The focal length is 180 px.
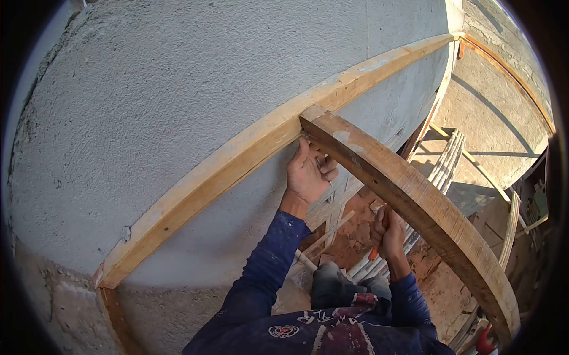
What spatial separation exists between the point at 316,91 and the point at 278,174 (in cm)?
21.9

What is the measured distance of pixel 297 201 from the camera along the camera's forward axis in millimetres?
374

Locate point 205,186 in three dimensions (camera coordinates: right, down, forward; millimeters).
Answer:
(-118, 13, 257)

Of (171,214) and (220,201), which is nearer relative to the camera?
(171,214)

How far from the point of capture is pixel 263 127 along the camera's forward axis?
10.78 inches

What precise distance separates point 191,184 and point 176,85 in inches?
5.84

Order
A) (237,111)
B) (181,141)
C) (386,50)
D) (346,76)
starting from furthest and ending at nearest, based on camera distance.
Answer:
(386,50) > (346,76) > (237,111) > (181,141)

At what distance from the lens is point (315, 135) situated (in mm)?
281

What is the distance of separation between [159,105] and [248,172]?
0.178m

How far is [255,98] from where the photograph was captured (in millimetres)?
255

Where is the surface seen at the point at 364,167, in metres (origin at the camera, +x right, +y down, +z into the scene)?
(0.106, -0.013, 0.227)

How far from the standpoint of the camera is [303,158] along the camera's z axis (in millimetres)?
340

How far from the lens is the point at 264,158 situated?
301 mm

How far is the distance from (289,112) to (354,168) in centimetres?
13.3

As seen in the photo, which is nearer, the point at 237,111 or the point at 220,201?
the point at 237,111

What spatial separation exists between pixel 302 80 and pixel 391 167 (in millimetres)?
203

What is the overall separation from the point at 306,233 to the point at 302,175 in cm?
15.5

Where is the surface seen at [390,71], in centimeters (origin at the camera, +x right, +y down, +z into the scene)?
(27.3, -27.3, 35.0)

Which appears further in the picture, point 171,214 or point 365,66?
point 365,66

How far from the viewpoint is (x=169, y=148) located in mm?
219

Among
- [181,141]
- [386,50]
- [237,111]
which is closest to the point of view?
[181,141]

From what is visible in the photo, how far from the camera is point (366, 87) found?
340 mm

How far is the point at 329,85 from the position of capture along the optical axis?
0.298 m
